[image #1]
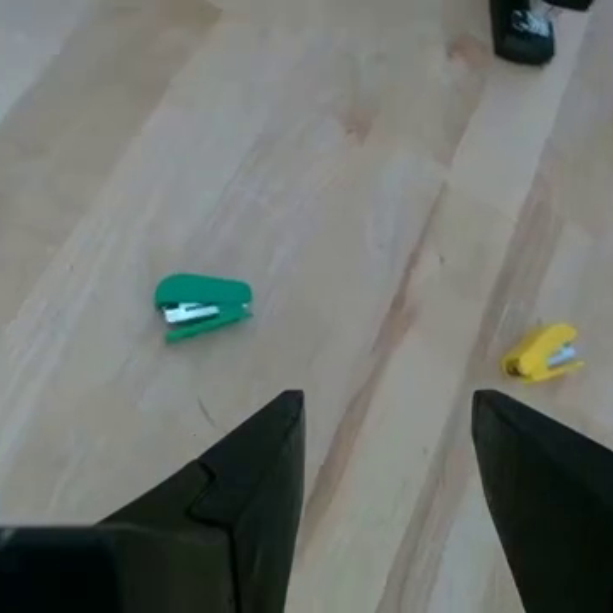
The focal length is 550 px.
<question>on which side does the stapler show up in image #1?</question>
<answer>Left.</answer>
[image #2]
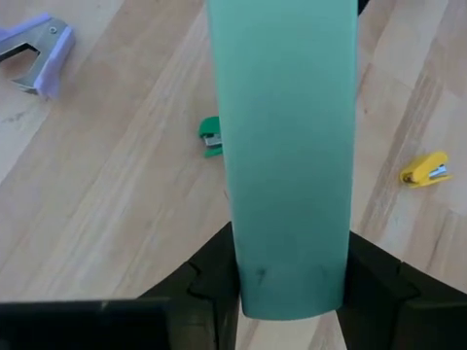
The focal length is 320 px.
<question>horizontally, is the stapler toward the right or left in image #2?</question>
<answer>Right.</answer>
